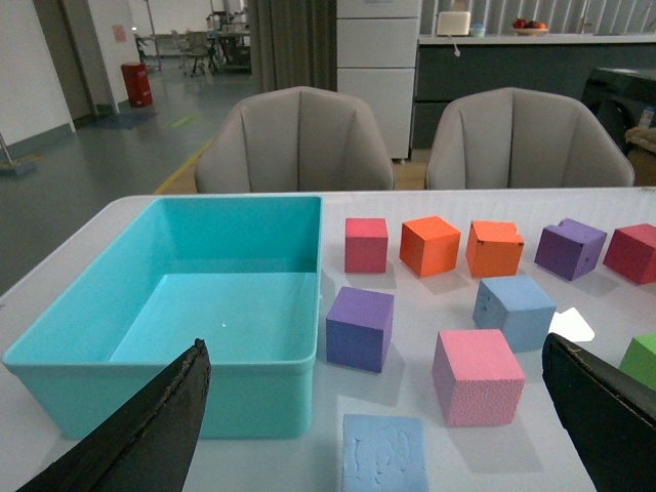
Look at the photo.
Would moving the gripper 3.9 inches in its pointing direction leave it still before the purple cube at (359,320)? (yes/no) yes
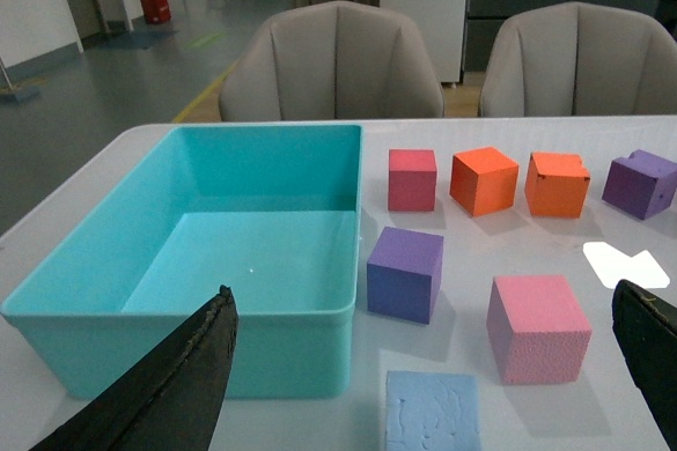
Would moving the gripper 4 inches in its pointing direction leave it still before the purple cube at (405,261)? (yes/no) yes
